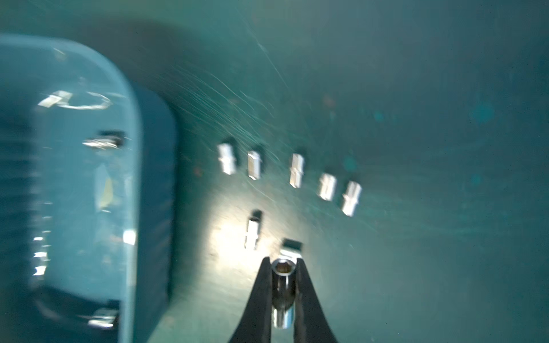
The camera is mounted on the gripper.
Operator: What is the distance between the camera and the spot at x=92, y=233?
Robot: Around 189 mm
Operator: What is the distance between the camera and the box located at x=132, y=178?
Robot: Around 115 mm
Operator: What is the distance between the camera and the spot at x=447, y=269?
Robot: Around 171 mm
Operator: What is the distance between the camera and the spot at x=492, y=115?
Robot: Around 161 mm
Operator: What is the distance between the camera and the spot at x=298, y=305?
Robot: Around 69 mm
